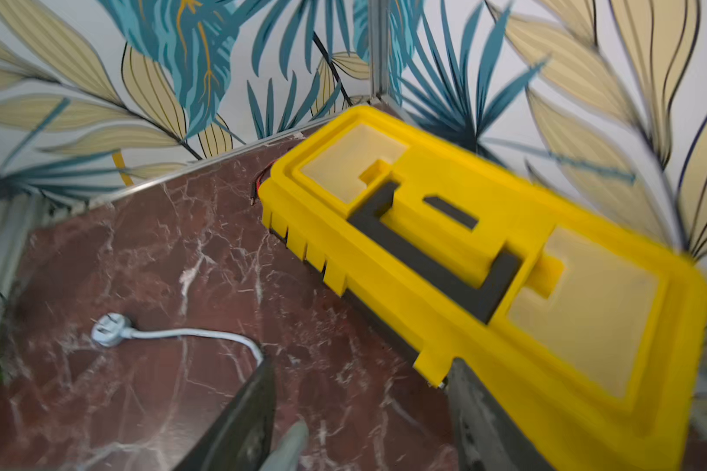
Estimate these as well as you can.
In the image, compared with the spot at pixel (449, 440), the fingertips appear higher.
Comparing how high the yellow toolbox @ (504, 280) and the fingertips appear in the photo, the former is higher.
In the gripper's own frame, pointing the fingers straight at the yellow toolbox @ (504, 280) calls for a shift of 4.2 inches right and 2.2 inches down.
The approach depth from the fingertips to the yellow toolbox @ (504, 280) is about 4.4 inches.
